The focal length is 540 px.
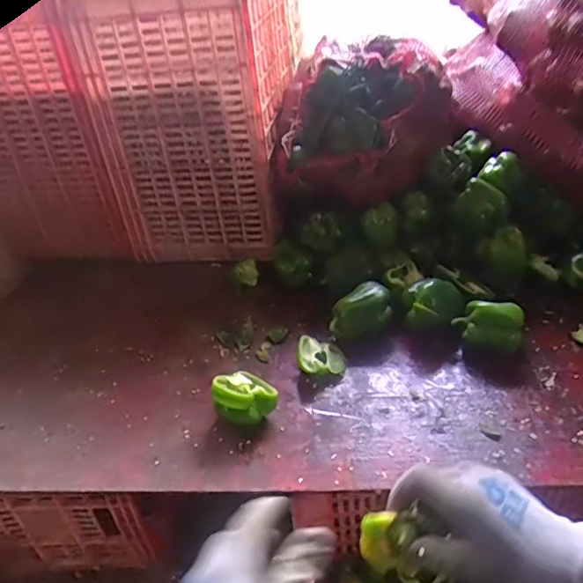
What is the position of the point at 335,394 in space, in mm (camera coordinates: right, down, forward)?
(63, 150, 775)

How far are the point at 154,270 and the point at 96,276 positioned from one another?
4.56 inches

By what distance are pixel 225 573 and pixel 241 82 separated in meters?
0.780

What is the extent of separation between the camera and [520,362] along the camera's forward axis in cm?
78.1

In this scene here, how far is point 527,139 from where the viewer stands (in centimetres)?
97.7

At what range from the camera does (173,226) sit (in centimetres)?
103.1

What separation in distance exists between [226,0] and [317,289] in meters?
0.489

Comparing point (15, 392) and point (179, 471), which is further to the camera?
point (15, 392)

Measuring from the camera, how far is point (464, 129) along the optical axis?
1.038 meters

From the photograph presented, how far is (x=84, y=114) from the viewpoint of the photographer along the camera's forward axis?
0.957 metres

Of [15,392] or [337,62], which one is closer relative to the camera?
[15,392]

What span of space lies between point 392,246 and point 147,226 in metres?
0.467

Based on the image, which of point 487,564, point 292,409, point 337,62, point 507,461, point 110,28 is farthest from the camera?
point 337,62

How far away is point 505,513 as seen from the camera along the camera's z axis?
37.6 cm

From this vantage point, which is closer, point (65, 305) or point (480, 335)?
point (480, 335)

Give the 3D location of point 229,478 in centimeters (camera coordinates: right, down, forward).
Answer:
(-7.8, 23.5, 67.2)

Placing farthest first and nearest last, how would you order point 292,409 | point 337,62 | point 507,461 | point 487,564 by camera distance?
point 337,62, point 292,409, point 507,461, point 487,564

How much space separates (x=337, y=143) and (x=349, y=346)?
363 millimetres

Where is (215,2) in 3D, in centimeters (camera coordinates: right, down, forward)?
(-12.1, -45.9, 84.9)

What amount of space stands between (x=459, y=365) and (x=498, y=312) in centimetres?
9.7

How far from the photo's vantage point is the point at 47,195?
1051 millimetres

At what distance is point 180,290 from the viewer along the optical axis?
1.021m

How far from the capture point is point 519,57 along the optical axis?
997 millimetres
